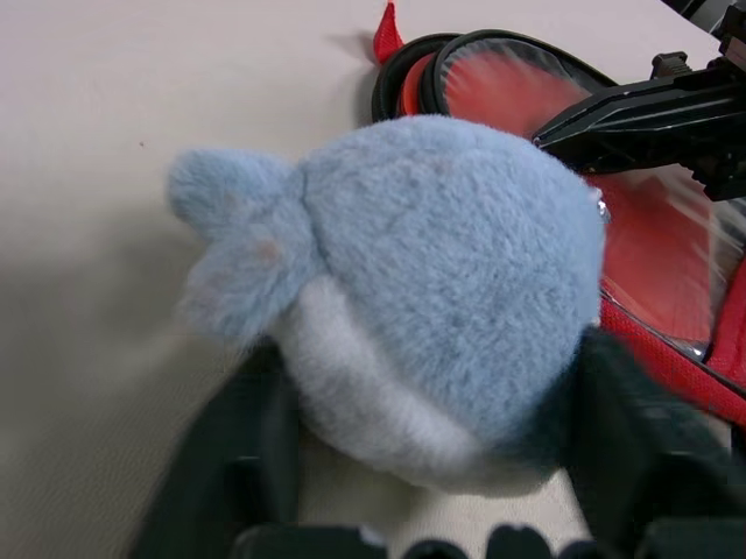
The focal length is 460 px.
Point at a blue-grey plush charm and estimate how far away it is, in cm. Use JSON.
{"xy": [444, 291], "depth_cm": 7.2}
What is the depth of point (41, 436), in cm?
8.7
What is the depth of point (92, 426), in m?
0.09
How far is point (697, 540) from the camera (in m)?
0.05
